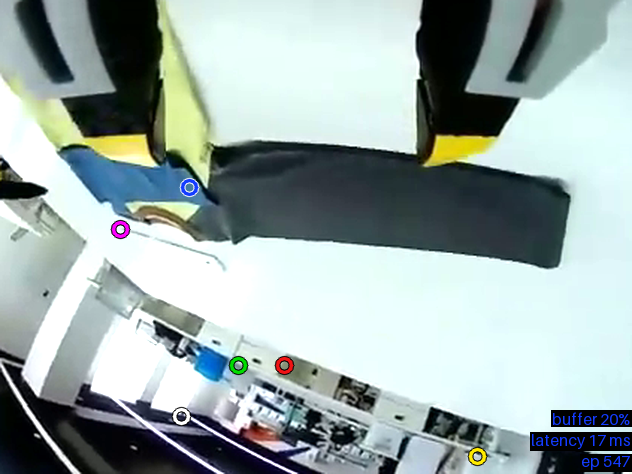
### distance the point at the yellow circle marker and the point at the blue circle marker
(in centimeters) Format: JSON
{"value_cm": 237.9}

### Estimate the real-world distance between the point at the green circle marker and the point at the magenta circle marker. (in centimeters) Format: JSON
{"value_cm": 242.0}

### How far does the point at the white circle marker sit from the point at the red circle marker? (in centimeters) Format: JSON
{"value_cm": 419.6}

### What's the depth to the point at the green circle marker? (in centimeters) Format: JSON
{"value_cm": 268.9}

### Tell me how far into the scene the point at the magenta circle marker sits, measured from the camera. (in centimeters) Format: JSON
{"value_cm": 61.4}

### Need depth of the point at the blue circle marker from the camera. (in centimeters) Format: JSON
{"value_cm": 34.8}

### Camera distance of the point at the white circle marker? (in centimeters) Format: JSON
{"value_cm": 488.7}

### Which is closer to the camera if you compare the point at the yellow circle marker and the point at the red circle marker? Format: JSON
{"value": "point at the yellow circle marker"}

